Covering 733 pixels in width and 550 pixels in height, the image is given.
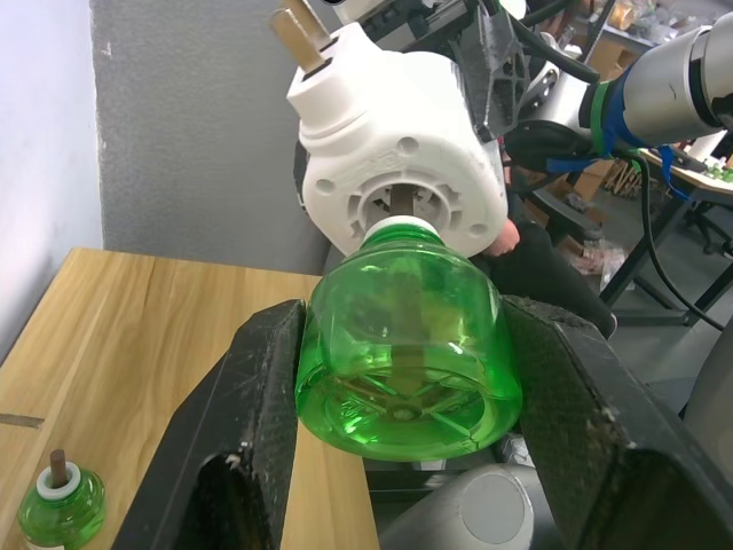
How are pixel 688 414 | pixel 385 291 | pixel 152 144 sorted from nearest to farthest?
pixel 385 291 → pixel 688 414 → pixel 152 144

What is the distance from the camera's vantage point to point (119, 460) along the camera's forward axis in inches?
13.54

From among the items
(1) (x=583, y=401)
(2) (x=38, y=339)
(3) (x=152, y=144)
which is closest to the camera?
(1) (x=583, y=401)

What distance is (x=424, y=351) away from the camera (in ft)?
0.26

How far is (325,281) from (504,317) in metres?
0.04

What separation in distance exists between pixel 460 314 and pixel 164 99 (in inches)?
28.19

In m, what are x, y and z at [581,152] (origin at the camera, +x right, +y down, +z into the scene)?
(0.160, -0.091, 0.335)

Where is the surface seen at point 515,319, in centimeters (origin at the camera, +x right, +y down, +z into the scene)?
(2.9, 0.9, 8.9)

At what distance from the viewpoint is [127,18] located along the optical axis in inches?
23.51

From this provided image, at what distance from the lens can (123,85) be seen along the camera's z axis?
2.084ft

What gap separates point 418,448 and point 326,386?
0.03m

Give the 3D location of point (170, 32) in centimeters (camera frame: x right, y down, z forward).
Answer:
(-27.4, -33.7, 62.1)

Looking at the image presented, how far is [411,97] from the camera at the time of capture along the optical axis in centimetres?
11.2

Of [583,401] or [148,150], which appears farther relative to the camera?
[148,150]

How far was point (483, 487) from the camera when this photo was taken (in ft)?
1.32

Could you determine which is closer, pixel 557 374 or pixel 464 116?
pixel 557 374

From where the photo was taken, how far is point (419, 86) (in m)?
0.12

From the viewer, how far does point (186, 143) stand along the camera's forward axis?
0.71 m

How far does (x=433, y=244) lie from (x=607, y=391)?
4.6cm

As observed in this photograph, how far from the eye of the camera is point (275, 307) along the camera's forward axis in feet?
0.30

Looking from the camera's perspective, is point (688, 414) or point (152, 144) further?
point (152, 144)

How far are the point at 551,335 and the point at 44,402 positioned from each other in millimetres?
423

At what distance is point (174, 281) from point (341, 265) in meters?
0.48
